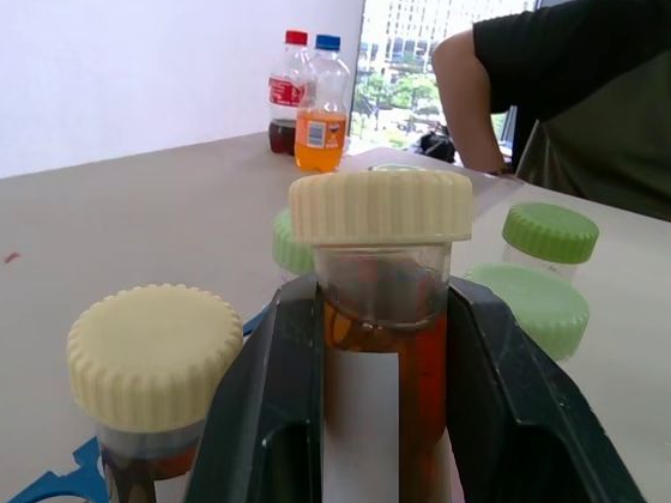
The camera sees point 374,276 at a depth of 0.08 meters.
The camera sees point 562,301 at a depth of 0.14 meters.
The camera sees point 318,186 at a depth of 0.08 meters.
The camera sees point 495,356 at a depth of 0.07 meters.
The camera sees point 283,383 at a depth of 0.06 meters.
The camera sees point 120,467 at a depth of 0.11 meters.
